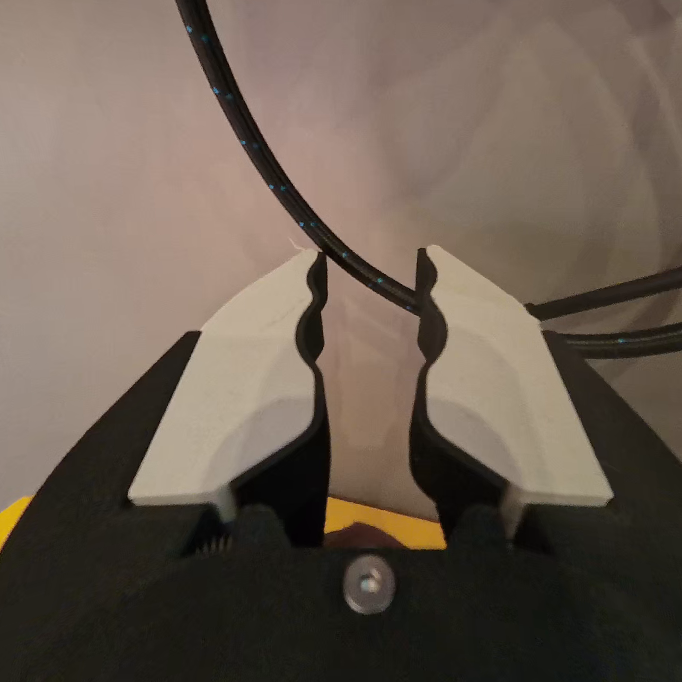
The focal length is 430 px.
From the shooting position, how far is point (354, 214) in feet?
0.539

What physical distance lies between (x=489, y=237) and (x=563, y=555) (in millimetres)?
115

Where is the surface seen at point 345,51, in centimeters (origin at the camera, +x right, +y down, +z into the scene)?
(0.2, -10.1, 13.5)

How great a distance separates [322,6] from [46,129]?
0.153m

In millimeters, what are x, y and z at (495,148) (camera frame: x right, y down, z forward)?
(53, -66, 132)

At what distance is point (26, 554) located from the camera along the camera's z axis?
63 millimetres

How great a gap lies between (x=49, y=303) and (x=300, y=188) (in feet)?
0.626

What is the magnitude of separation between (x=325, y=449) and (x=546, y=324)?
11.2 cm

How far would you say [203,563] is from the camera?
5.6 centimetres

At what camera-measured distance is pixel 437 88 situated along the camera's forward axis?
0.130 meters

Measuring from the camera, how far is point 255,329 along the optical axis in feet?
0.313

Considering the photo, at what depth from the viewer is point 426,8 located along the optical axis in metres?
0.120

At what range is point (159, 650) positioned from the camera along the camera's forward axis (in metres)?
0.050

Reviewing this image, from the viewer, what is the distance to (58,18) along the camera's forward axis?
172 mm
